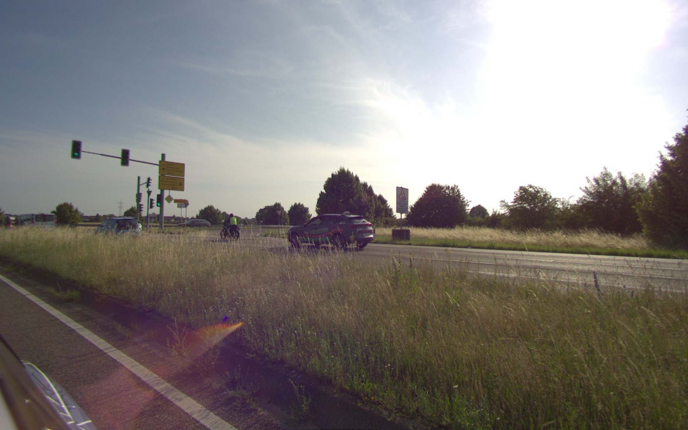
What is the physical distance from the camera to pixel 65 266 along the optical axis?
28.6 ft

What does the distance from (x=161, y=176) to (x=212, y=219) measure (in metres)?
43.3

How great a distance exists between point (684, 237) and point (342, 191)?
28547mm

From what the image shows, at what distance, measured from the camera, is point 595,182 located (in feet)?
116

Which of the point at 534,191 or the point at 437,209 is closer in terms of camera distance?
the point at 534,191

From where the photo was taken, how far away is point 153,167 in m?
33.5

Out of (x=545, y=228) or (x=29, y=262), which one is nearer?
(x=29, y=262)

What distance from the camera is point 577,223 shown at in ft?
111

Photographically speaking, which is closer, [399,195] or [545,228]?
[399,195]

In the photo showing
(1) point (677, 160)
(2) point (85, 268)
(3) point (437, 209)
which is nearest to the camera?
(2) point (85, 268)

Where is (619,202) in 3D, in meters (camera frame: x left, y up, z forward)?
(-26.09, 0.99, 33.27)

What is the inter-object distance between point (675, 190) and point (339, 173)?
30664 millimetres

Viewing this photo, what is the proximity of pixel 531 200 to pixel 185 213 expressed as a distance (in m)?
34.3

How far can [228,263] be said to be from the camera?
8284 millimetres

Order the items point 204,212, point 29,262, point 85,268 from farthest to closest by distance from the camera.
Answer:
point 204,212 → point 29,262 → point 85,268

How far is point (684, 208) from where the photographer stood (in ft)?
58.2

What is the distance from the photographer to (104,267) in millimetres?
8508

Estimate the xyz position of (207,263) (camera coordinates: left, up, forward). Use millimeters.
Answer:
(2982, -1109, 8146)

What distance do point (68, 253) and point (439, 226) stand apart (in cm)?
5493

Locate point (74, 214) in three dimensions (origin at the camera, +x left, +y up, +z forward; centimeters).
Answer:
(5101, -11, 6898)

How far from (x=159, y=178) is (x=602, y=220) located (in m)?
42.5

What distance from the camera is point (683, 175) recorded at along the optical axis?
17.7 meters

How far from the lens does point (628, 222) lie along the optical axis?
30.7m
